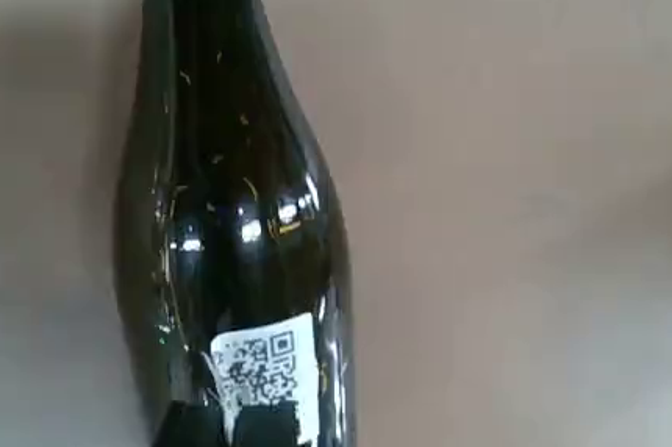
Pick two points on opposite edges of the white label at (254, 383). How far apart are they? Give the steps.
True size ≈ 3.4 cm
Edge pixels: (217, 388), (318, 376)
Size in pixels = √((318 − 217)² + (388 − 376)²) = 102 px
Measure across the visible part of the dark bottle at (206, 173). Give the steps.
True size ≈ 6.9 cm
Edge pixels: (121, 176), (327, 170)
Size in pixels = √((327 − 121)² + (176 − 170)²) = 206 px
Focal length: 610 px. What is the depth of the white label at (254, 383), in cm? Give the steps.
Depth = focal length × true size / size in pixels = 610 × 3.4 / 102 = 20.3 cm
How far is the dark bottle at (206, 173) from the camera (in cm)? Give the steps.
Depth = focal length × true size / size in pixels = 610 × 6.9 / 206 = 20.4 cm
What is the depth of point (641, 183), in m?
0.34
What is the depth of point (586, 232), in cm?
34.3
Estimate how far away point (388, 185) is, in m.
0.28
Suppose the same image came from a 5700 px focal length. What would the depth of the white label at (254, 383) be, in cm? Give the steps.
Depth = focal length × true size / size in pixels = 5700 × 3.4 / 102 = 190.0 cm
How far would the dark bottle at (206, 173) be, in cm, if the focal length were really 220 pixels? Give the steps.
Depth = focal length × true size / size in pixels = 220 × 6.9 / 206 = 7.4 cm
